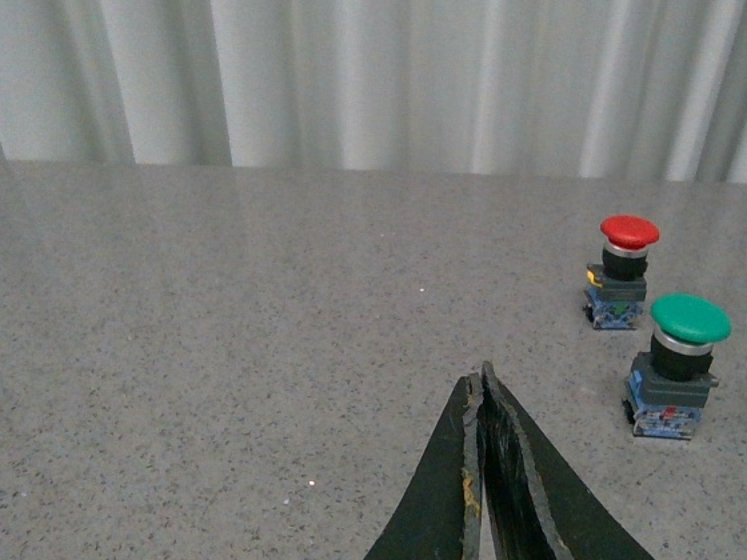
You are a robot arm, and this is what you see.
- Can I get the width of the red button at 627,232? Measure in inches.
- 1.4in
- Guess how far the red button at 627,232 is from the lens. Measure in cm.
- 34.8cm
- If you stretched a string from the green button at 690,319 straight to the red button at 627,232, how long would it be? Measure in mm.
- 101mm
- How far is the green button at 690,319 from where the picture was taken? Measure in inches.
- 10.2in
